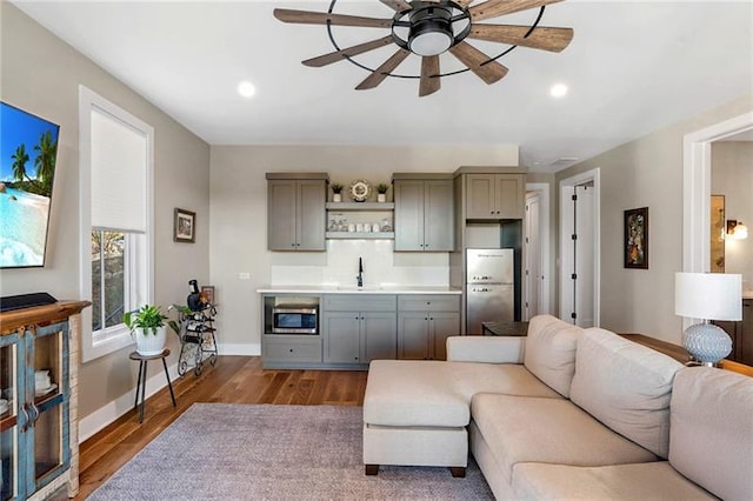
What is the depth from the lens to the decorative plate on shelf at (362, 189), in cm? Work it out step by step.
Opposite edges: (360, 179), (360, 202)
Physical size across the line of sight ≈ 29.3 cm
Size in pixels = 202 - 179 = 23 px
Focal length ≈ 370 px
Depth = focal length · physical size / size in pixels = 370 · 29.3 / 23 = 471.3 cm
